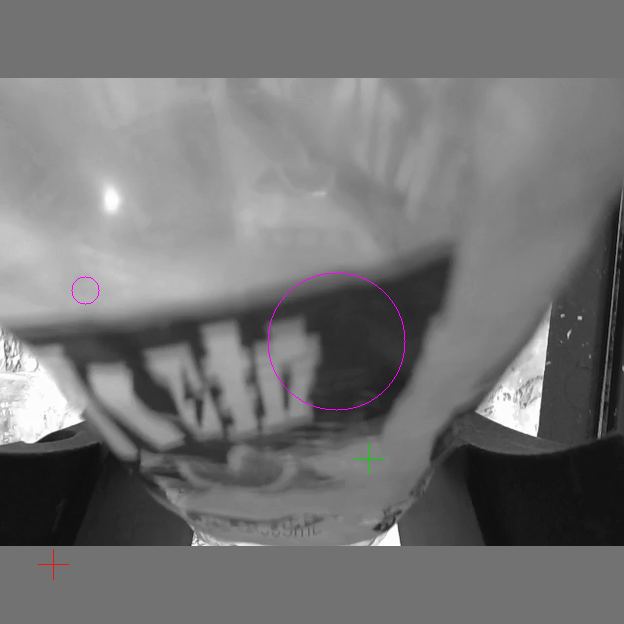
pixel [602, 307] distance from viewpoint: 227 millimeters
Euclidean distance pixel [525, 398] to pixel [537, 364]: 22 millimeters
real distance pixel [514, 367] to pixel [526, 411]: 27 millimeters
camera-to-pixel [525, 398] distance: 228 millimeters
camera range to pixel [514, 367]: 231 millimeters
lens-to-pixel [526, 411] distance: 227 millimeters
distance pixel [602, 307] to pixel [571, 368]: 41 millimeters
